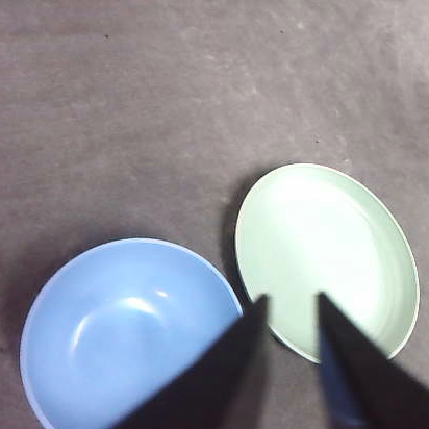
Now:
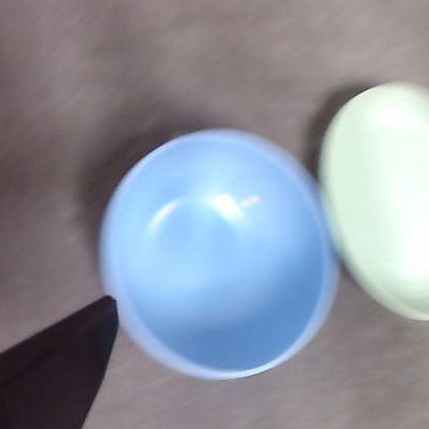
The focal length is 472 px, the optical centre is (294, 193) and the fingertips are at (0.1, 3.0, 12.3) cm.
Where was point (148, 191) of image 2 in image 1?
[63, 308]
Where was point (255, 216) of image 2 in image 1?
[174, 308]
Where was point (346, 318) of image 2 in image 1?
[284, 386]
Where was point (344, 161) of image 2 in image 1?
[258, 240]
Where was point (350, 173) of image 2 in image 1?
[267, 249]
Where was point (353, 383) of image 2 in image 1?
out of view
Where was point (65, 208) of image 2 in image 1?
out of view
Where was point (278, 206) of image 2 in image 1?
[193, 294]
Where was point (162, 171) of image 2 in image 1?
[74, 285]
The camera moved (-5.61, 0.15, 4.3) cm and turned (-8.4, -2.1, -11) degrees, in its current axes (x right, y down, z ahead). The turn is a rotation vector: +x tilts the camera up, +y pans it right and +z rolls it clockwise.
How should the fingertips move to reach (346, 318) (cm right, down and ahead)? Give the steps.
In image 1: (284, 386)
Lens distortion: small
Without the rotation = (284, 386) rotated by (8.4, 2.1, 11) degrees = (273, 306)
Disparity in x = 273 − 346 = -73 px
Pixels from centre = 273 − 294 = -21 px
Depth = (focal length × move right − pixels from centre × move ahead) ÷ disparity = (472 × (-5.61) − (-21) × 4.3) ÷ (-73) = (-2647.92 − (-90.3)) ÷ (-73) = -2557.62 ÷ (-73) = 35.0 cm
Right of the camera = (x − centre x) × depth ÷ focal length = (346 − 294) × 35.0 ÷ 472 = 3.9 cm
Down from the camera = (y − centre y) × depth ÷ focal length = (318 − 193) × 35.0 ÷ 472 = 9.3 cm
From the fingertips = (right, down, depth) − fingertips = (3.9, 9.3, 35.0) − (0.1, 3.0, 12.3) = (3.8, 6.3, 22.7) cm
If I closed now, would that point be between the fingertips? no
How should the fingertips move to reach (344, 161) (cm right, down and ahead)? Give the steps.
In image 1: (258, 240)
Lens distortion: small
Without the rotation = (258, 240) rotated by (8.4, 2.1, 11) degrees = (274, 165)
Disparity in x = 274 − 344 = -70 px
Pixels from centre = 274 − 294 = -20 px
Depth = (focal length × move right − pixels from centre × move ahead) ÷ disparity = (472 × (-5.61) − (-20) × 4.3) ÷ (-70) = (-2647.92 − (-86)) ÷ (-70) = -2561.92 ÷ (-70) = 36.6 cm
Right of the camera = (x − centre x) × depth ÷ focal length = (344 − 294) × 36.6 ÷ 472 = 3.9 cm
Down from the camera = (y − centre y) × depth ÷ focal length = (161 − 193) × 36.6 ÷ 472 = -2.5 cm
From the fingertips = (right, down, depth) − fingertips = (3.9, -2.5, 36.6) − (0.1, 3.0, 12.3) = (3.8, -5.5, 24.3) cm
If I closed now, would that point be between the fingertips? no
